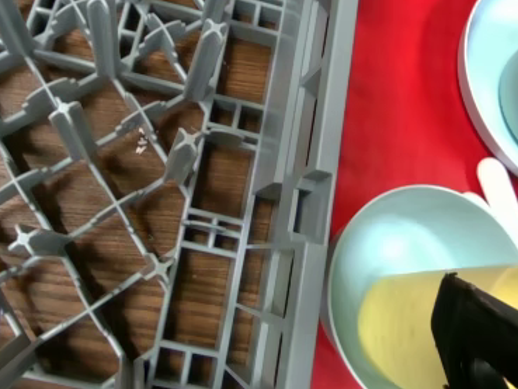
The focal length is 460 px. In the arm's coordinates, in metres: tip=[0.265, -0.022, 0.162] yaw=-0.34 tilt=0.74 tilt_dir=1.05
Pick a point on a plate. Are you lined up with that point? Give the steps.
Plate: at (496, 69)
Going straight down, the gripper lands at: (167, 281)
Offset right in the picture ≈ 0.233 m
Offset up in the picture ≈ 0.146 m
Picture right, in the arm's axes = (cos(yaw), sin(yaw)) = (cos(-0.34), sin(-0.34)) = (0.943, -0.333)
Picture up, in the arm's axes = (-sin(yaw), cos(yaw)) = (0.333, 0.943)
Move = offset right × picture right + offset up × picture up = 0.233 × (0.943, -0.333) + 0.146 × (0.333, 0.943) = (0.268, 0.060) m
Goal = tip + move = (0.265, -0.022) + (0.268, 0.060) = (0.533, 0.038) m
Distance to move = √(0.268² + 0.060²) = 0.275 m
Lined up (within 0.02 m)? 0.275 ≥ 0.02, so no
